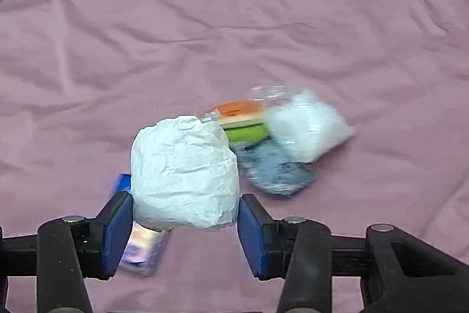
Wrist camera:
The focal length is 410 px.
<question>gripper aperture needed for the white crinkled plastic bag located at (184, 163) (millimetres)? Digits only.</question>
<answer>37</answer>
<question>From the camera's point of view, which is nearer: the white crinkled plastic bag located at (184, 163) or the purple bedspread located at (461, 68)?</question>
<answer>white crinkled plastic bag</answer>
